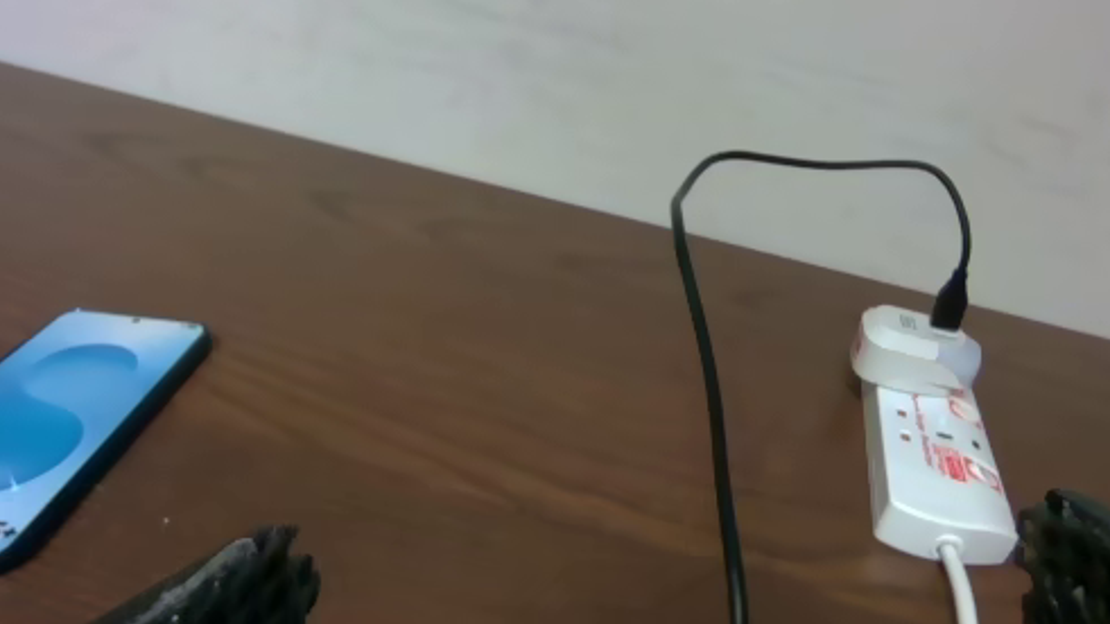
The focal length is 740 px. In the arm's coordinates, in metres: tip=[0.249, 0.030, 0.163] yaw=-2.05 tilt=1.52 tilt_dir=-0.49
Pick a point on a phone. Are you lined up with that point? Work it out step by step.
Phone: at (25, 437)
Spot straight below the gripper: below the image
Gap right in the image ≈ -0.230 m
Gap up in the image ≈ 0.172 m
Image right, in the arm's axes = (cos(yaw), sin(yaw)) = (cos(-2.05), sin(-2.05)) = (-0.461, -0.887)
Image up, in the arm's axes = (-sin(yaw), cos(yaw)) = (0.887, -0.461)
Move = gap right × image right + gap up × image up = -0.230 × (-0.461, -0.887) + 0.172 × (0.887, -0.461) = (0.259, 0.125) m
Target = tip + move = (0.249, 0.030) + (0.259, 0.125) = (0.508, 0.155) m
Distance to move = √(0.259² + 0.125²) = 0.288 m
Lined up (within 0.02 m)? 0.288 ≥ 0.02, so no
